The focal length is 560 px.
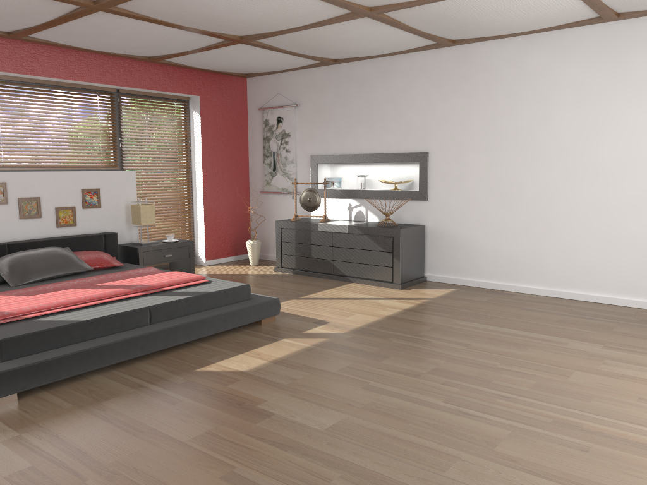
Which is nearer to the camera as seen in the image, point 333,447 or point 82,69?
point 333,447

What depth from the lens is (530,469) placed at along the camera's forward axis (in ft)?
7.33

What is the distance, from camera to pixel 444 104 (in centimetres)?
571

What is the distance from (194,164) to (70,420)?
4.71 metres

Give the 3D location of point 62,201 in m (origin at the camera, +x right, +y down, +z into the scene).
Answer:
(-2.56, -0.40, 5.51)

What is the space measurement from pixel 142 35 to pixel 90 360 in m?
2.87

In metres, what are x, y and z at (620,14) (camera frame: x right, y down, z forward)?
(2.32, -1.79, 4.39)

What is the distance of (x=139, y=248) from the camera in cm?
571

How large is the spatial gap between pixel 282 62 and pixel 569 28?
9.33 ft

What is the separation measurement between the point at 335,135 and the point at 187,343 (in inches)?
139

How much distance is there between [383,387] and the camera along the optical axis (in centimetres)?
309

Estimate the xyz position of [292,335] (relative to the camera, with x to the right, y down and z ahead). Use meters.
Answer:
(-0.23, 0.68, 4.09)

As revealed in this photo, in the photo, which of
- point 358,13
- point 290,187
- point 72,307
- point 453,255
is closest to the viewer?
point 72,307

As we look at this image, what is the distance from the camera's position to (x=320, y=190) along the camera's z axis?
6.82 metres

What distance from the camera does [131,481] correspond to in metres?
2.17

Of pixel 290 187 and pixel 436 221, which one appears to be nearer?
pixel 436 221

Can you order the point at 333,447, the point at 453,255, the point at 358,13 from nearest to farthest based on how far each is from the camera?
the point at 333,447 < the point at 358,13 < the point at 453,255

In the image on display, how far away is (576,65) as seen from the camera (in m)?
4.90

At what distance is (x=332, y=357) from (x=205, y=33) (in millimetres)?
2990

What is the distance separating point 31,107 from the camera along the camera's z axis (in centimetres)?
549

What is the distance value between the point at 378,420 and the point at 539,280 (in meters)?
3.20

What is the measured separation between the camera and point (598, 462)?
7.49 ft

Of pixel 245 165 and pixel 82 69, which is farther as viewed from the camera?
pixel 245 165
